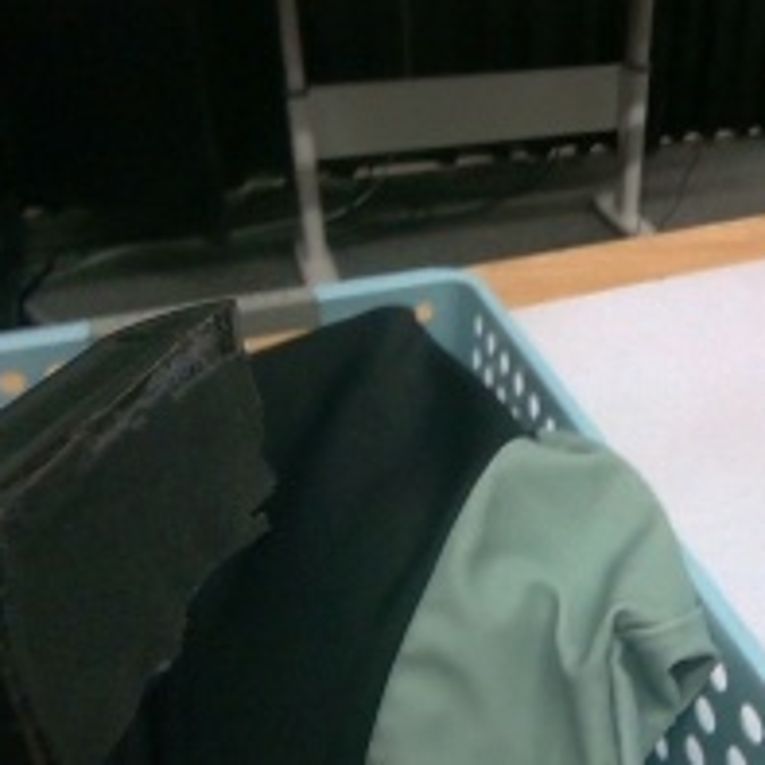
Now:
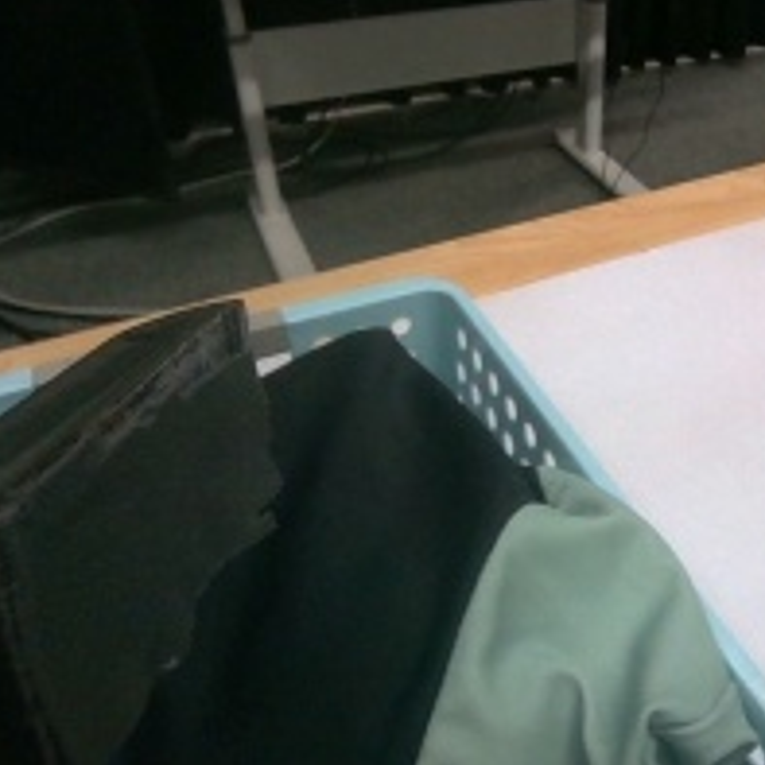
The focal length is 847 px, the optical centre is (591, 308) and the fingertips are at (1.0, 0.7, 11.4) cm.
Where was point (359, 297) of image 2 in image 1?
[385, 281]
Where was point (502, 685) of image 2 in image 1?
[485, 586]
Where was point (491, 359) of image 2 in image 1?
[503, 340]
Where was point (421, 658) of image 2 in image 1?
[412, 558]
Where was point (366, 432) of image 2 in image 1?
[381, 383]
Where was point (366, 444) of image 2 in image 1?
[380, 393]
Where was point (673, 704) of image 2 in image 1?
[638, 606]
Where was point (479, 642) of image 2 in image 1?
[466, 546]
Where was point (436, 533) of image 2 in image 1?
[436, 462]
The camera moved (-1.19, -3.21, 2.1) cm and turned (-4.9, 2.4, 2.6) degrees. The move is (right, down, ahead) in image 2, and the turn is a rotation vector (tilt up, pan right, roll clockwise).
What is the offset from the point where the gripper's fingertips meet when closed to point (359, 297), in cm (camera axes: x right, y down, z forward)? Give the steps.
Same point in image 1: (385, 281)
Lens distortion: small
Corrected for the turn = (385, 281) rotated by (4.9, -2.4, -2.6) degrees = (343, 218)
Disparity in y = 218 - 297 = -79 px
Pixels from centre = 218 - 308 = -90 px
Depth = (focal length * move down - pixels from centre * move ahead) / disparity = (847 * (-3.21) - (-90) * 2.1) / (-79) = (-2718.87 - (-189)) / (-79) = -2529.87 / (-79) = 32.0 cm
Right of the camera = (x - centre x) * depth / focal length = (359 - 591) * 32.0 / 847 = -8.8 cm
Down from the camera = (y - centre y) * depth / focal length = (297 - 308) * 32.0 / 847 = -0.4 cm
Offset = (right, down, depth) - fingertips = (-8.8, -0.4, 32.0) - (1.0, 0.7, 11.4) = (-9.8, -1.1, 20.6) cm
Between the fingers? no
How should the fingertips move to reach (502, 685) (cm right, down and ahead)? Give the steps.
Same point in image 1: (485, 586)
Lens distortion: small
Corrected for the turn = (485, 586) rotated by (4.9, -2.4, -2.6) degrees = (463, 514)
Disparity in y = 514 - 685 = -171 px
Pixels from centre = 514 - 308 = 206 px
Depth = (focal length * move down - pixels from centre * move ahead) / disparity = (847 * (-3.21) - 206 * 2.1) / (-171) = (-2718.87 - 432.6) / (-171) = -3151.47 / (-171) = 18.4 cm
Right of the camera = (x - centre x) * depth / focal length = (502 - 591) * 18.4 / 847 = -1.9 cm
Down from the camera = (y - centre y) * depth / focal length = (685 - 308) * 18.4 / 847 = 8.2 cm
Offset = (right, down, depth) - fingertips = (-1.9, 8.2, 18.4) - (1.0, 0.7, 11.4) = (-2.9, 7.5, 7.0) cm
Between the fingers? no
